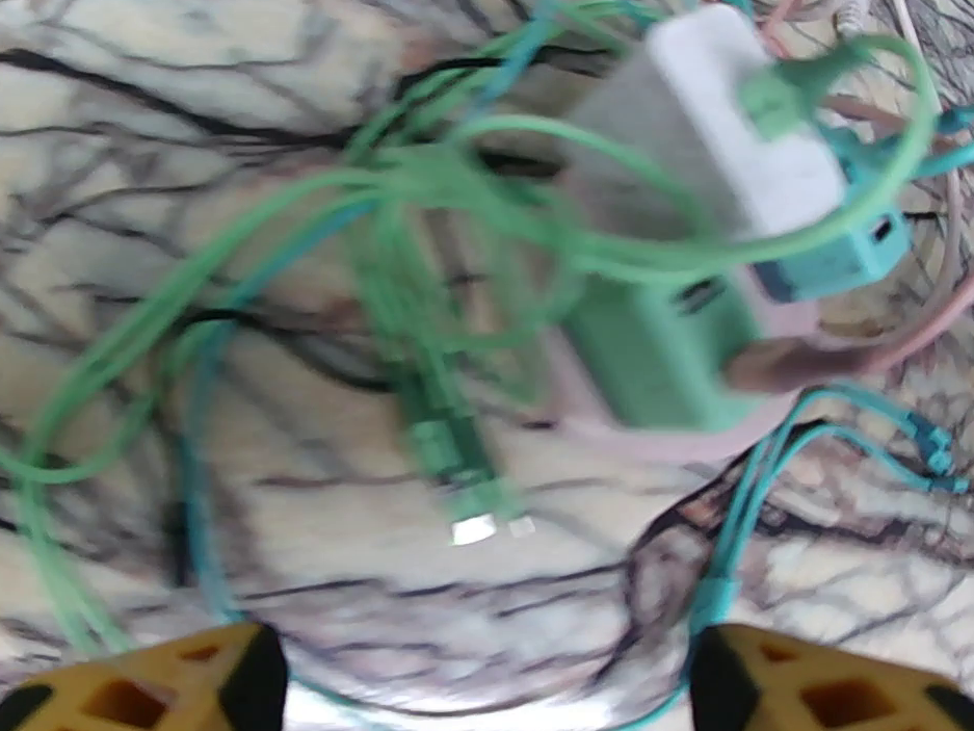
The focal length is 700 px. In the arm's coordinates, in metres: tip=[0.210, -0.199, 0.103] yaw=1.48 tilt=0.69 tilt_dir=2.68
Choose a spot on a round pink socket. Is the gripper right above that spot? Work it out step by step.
Round pink socket: pixel (614, 439)
Going straight down, the gripper lands at: (355, 539)
Offset right in the picture: about 0.065 m
Offset up in the picture: about 0.028 m
Picture right, in the arm's axes = (cos(yaw), sin(yaw)) = (cos(1.48), sin(1.48)) = (0.091, 0.996)
Picture up, in the arm's axes = (-sin(yaw), cos(yaw)) = (-0.996, 0.091)
Move = offset right * picture right + offset up * picture up = 0.065 * (0.091, 0.996) + 0.028 * (-0.996, 0.091) = (-0.022, 0.067) m
Target = tip + move = (0.210, -0.199) + (-0.022, 0.067) = (0.188, -0.132) m
Distance to move = sqrt((-0.022)^2 + 0.067^2) = 0.071 m
Lined up (within 0.02 m)? 0.071 >= 0.02, so no
